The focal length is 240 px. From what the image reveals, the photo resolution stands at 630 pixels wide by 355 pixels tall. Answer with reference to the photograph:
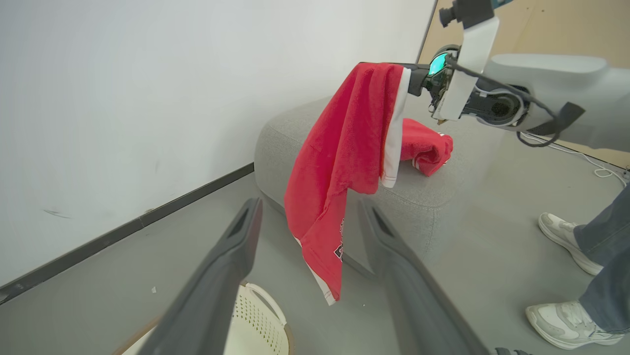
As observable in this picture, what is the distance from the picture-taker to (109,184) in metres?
0.612

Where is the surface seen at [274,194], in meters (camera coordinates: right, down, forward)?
(-0.120, 0.066, 0.718)

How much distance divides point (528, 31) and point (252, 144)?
5.342ft

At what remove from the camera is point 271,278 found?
66.0cm

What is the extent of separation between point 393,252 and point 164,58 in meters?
0.709

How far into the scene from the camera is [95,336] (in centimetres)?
49.7

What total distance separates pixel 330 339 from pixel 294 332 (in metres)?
0.084

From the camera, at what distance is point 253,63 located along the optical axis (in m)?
0.783

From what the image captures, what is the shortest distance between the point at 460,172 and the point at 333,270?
0.371 m

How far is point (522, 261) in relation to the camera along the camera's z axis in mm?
806

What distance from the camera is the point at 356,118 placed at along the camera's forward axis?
0.984 feet

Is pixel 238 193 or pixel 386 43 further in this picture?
pixel 386 43

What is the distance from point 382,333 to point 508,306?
407 mm

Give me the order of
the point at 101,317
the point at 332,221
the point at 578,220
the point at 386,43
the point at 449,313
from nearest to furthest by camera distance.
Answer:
the point at 449,313
the point at 332,221
the point at 101,317
the point at 578,220
the point at 386,43

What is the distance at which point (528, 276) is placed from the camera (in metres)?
0.759

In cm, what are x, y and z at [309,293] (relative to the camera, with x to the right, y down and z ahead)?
(-1.4, 32.2, 63.9)

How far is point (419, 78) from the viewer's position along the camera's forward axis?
0.889 feet

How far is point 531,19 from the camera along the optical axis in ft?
4.077

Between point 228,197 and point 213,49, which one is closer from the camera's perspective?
point 213,49

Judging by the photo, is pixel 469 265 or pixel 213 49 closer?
pixel 213 49

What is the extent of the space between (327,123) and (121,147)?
57.5cm

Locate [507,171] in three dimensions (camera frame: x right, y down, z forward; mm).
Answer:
(1033, -2, 1264)

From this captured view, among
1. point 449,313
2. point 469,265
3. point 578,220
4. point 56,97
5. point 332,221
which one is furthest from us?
point 578,220
